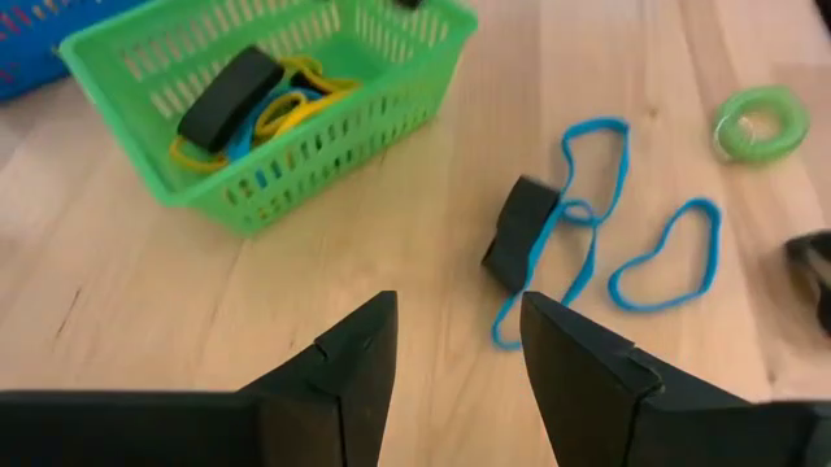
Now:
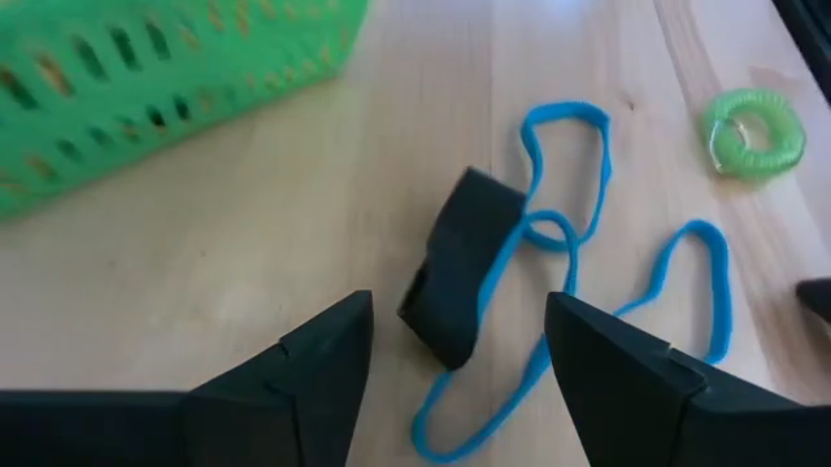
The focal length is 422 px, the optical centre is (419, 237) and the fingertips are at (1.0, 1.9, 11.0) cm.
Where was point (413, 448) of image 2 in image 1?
[492, 341]
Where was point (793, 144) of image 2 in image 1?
[795, 130]
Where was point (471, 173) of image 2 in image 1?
[522, 180]
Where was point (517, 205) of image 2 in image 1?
[554, 198]
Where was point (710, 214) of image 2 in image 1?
[715, 191]
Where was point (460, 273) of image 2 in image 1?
[515, 240]
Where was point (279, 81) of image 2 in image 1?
[399, 129]
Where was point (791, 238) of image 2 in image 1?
[786, 205]
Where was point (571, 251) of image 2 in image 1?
[594, 227]
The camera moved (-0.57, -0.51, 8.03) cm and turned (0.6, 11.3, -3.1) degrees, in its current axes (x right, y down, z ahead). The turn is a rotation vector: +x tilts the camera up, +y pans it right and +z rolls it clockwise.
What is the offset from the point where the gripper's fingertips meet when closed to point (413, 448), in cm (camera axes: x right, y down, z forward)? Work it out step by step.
Match in image 1: (492, 341)
Lens distortion: small
Without the rotation = (492, 341) rotated by (-0.6, -11.3, 3.1) degrees = (402, 346)
Disparity in y = 346 - 448 = -102 px
Pixels from centre = 346 - 237 = 109 px
Depth = (focal length * move down - pixels from centre * move ahead) / disparity = (422 * (-0.51) - 109 * 8.03) / (-102) = (-215.22 - 875.27) / (-102) = -1090.49 / (-102) = 10.7 cm
Right of the camera = (x - centre x) * depth / focal length = (413 - 419) * 10.7 / 422 = -0.2 cm
Down from the camera = (y - centre y) * depth / focal length = (448 - 237) * 10.7 / 422 = 5.3 cm
Offset = (right, down, depth) - fingertips = (-0.2, 5.3, 10.7) - (1.0, 1.9, 11.0) = (-1.2, 3.4, -0.3) cm
Would closing now pinch that exact spot? no
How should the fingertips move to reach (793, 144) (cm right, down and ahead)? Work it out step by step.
Match in image 1: (795, 130)
Lens distortion: small
Without the rotation = (795, 130) rotated by (-0.6, -11.3, 3.1) degrees = (670, 164)
Disparity in x = 670 - 793 = -123 px
Pixels from centre = 670 - 419 = 251 px
Depth = (focal length * move right - pixels from centre * move ahead) / disparity = (422 * (-0.57) - 251 * 8.03) / (-123) = (-240.54 - 2015.53) / (-123) = -2256.07 / (-123) = 18.3 cm
Right of the camera ≈ 16.5 cm
Down from the camera ≈ -4.1 cm
Offset = (right, down, depth) - fingertips = (16.5, -4.1, 18.3) - (1.0, 1.9, 11.0) = (15.5, -6.0, 7.3) cm
Would closing now pinch that exact spot? no
